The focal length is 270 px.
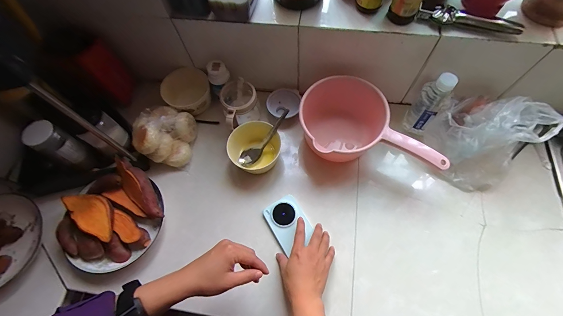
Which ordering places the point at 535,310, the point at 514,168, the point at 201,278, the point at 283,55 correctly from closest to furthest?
the point at 201,278, the point at 535,310, the point at 514,168, the point at 283,55

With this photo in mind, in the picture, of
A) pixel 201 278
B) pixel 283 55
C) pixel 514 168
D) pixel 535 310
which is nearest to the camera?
pixel 201 278

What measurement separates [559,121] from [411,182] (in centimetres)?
24.2

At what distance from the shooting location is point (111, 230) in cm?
46.3

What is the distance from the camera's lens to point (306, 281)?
41.5 cm

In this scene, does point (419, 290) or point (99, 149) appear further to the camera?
point (99, 149)

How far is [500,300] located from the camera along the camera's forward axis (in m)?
0.458

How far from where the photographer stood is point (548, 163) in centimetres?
52.3

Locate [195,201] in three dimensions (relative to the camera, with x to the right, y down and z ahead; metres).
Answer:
(-0.173, 0.088, 0.542)

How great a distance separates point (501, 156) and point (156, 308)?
2.144 feet

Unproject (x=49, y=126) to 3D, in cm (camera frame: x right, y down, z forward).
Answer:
(-38.6, -5.3, 44.7)

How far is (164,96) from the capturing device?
586mm

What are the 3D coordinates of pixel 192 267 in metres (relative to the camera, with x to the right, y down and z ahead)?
(-0.118, 0.145, 0.357)

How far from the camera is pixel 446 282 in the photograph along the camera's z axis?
1.546 feet

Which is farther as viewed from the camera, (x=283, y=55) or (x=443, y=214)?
(x=283, y=55)

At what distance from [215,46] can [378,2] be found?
0.317 metres

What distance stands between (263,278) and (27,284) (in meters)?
0.402

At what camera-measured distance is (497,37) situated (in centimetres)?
42.9

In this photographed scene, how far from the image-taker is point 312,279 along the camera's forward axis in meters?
0.422

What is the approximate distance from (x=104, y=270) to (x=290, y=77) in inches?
22.65

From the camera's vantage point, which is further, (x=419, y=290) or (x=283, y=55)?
(x=283, y=55)

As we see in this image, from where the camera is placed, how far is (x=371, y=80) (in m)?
0.587

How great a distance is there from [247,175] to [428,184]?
0.361 m
